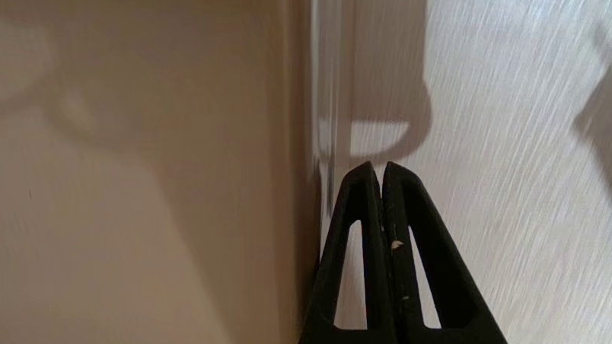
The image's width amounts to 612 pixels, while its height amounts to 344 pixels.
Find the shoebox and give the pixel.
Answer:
[41, 186]

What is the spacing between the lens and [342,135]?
0.19m

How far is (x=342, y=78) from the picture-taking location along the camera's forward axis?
0.18 metres

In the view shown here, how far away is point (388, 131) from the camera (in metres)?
0.19

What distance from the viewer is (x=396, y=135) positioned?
0.19m

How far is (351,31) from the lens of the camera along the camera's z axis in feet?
0.57

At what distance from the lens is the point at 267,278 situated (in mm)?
231
